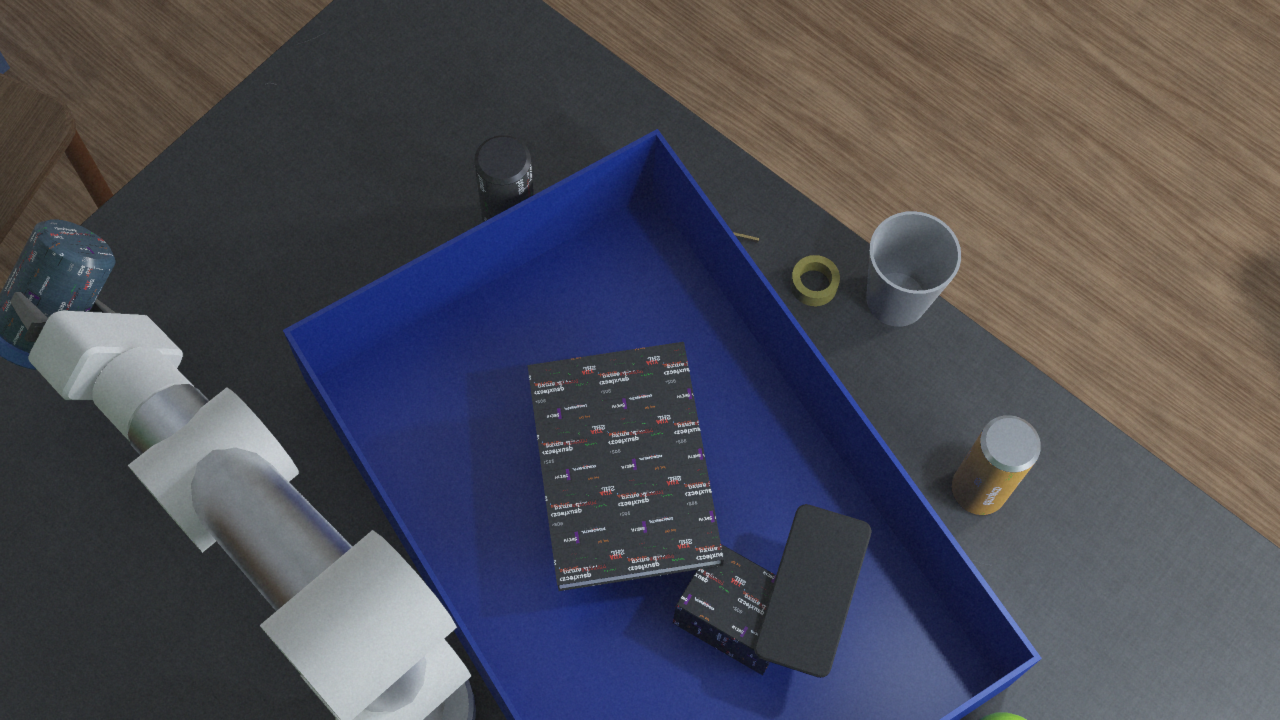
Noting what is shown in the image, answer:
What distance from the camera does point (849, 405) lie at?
1.456 meters

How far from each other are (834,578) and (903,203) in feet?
4.316

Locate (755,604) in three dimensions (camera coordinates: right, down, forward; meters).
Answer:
(0.101, 0.214, 1.428)

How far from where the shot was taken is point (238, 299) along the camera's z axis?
63.21 inches

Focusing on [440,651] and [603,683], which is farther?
[603,683]

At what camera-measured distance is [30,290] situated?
1391 millimetres

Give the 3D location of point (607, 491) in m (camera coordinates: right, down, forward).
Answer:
(-0.029, 0.117, 1.454)

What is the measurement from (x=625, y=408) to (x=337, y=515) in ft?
0.952

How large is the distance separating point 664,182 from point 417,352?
0.965 ft

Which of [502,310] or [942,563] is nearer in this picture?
[942,563]

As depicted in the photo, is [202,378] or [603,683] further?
[202,378]

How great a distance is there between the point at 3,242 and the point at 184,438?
4.705 ft

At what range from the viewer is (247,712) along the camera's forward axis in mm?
1451

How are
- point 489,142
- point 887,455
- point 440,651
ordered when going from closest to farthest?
1. point 440,651
2. point 887,455
3. point 489,142

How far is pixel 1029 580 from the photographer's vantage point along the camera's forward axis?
1516 mm

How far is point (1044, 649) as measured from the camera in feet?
4.891

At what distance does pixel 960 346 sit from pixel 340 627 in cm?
75.5

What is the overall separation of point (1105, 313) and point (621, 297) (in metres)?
1.209

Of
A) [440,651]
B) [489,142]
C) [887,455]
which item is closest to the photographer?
[440,651]

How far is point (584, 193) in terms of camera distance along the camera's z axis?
1570mm

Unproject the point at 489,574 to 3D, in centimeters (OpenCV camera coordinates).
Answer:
(-13.9, 19.8, 150.2)

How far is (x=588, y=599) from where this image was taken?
1495mm

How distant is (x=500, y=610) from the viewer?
4.885 ft
